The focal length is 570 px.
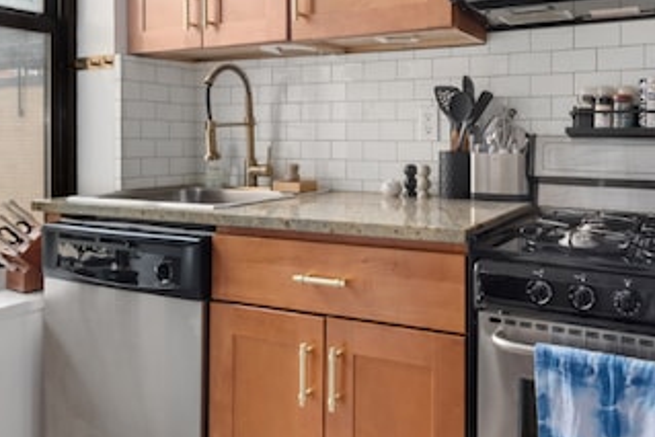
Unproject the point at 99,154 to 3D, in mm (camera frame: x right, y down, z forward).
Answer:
(-857, -266, 2405)

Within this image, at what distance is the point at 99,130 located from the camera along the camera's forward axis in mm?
2395

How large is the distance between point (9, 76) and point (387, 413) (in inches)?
72.6

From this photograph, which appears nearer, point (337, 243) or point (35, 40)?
point (337, 243)

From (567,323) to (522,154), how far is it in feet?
2.45

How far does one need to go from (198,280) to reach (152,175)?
2.97 feet

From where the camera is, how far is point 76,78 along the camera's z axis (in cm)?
244

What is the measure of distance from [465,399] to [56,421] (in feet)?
4.70

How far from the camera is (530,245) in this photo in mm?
1291

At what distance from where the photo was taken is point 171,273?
1.74 metres

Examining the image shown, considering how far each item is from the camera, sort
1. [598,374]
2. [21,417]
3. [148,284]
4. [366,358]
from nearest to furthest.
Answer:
[598,374] → [366,358] → [148,284] → [21,417]

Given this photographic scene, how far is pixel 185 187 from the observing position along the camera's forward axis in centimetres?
250

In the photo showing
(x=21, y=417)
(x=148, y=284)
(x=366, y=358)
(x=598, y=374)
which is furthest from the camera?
(x=21, y=417)

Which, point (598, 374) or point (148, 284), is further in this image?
point (148, 284)

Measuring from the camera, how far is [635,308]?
107 cm

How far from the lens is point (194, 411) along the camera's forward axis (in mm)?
1766

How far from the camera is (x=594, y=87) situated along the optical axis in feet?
5.38

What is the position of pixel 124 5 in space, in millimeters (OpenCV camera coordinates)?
(-765, -836, 2290)

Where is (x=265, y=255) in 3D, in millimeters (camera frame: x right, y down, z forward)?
(-148, 88, 1602)

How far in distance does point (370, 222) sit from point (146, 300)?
770 mm

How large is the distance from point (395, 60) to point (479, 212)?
2.51 feet

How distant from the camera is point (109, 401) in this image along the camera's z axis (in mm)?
1952

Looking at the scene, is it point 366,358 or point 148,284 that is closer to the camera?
point 366,358
